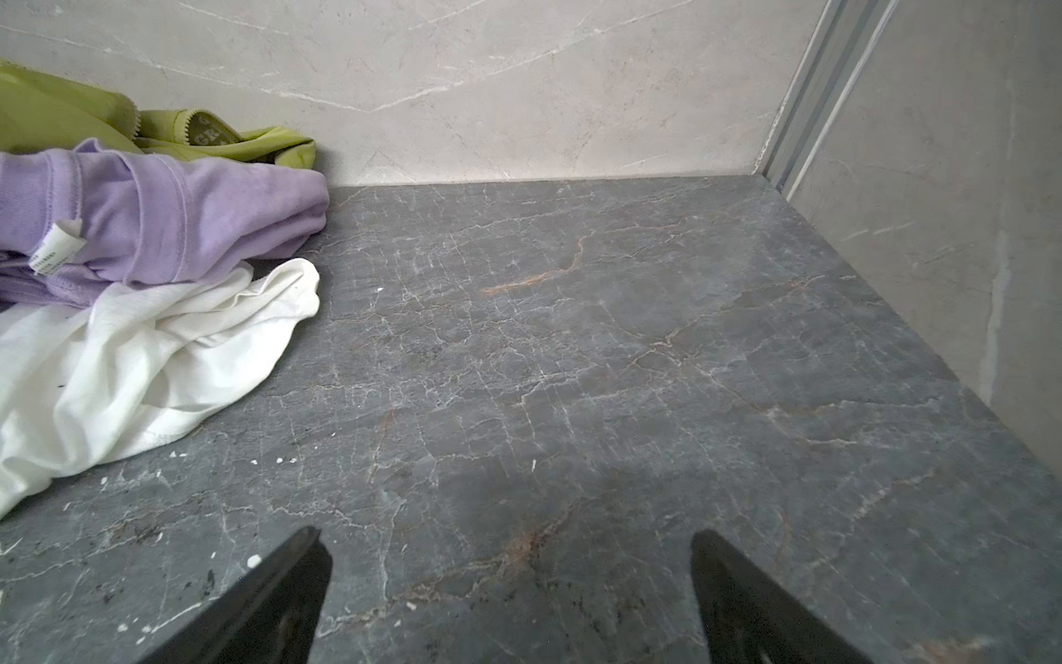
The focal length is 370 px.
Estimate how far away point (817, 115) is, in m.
0.351
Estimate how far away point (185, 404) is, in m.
0.213
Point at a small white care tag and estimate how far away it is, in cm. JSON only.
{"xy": [68, 238], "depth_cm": 18.6}
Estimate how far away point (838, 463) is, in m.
0.193
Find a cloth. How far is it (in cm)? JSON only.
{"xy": [175, 219], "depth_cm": 22.3}
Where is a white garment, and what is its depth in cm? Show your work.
Pixel: (116, 374)
Opposite edges: (111, 285), (178, 438)
Size in pixels = √((178 − 111)² + (438 − 285)²) = 167 px
Physical size ≈ 9.5 cm
Depth = focal length × physical size / size in pixels = 370 × 9.5 / 167 = 21.0 cm
